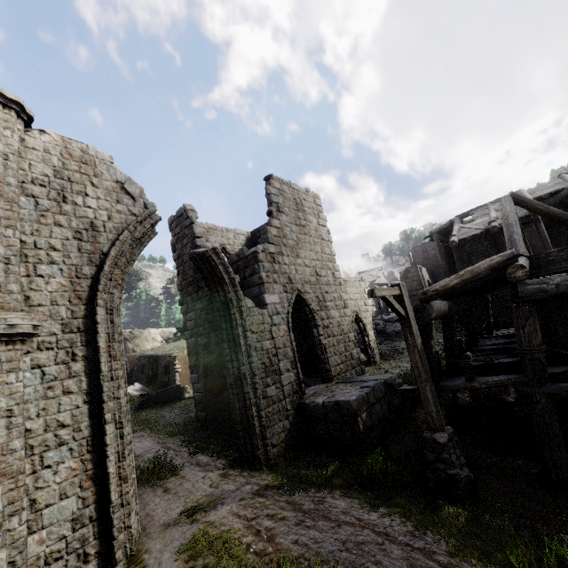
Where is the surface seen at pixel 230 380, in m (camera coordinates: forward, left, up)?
(8.74, 1.65, -2.96)

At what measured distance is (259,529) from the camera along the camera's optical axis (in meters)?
5.79

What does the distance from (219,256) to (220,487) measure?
6486 millimetres

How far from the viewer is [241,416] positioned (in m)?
8.55

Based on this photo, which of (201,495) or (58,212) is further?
(201,495)

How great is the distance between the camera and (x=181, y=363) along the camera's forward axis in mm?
19672

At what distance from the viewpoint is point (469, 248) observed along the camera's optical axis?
20.6m

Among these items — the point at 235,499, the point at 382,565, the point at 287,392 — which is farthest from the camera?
the point at 287,392

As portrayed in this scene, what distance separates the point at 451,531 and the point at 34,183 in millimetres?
10720

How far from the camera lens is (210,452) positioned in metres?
9.77

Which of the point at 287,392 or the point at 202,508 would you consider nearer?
the point at 202,508

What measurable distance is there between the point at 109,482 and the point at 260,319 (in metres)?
5.84

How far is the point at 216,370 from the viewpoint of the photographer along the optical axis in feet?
40.7

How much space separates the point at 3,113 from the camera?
6.02 m

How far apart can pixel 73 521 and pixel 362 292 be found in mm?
17293

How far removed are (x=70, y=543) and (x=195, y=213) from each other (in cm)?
1238

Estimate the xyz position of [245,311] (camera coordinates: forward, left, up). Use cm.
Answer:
(930, 126, -89)

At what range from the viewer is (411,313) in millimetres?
7156

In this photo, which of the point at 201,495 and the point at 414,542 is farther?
the point at 201,495

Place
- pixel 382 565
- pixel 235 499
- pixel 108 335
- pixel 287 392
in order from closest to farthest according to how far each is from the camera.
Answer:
pixel 382 565
pixel 108 335
pixel 235 499
pixel 287 392

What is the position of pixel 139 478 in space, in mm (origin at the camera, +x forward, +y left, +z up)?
(8055, 4090, -5525)

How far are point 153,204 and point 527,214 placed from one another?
2175cm

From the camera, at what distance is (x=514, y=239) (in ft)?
30.9
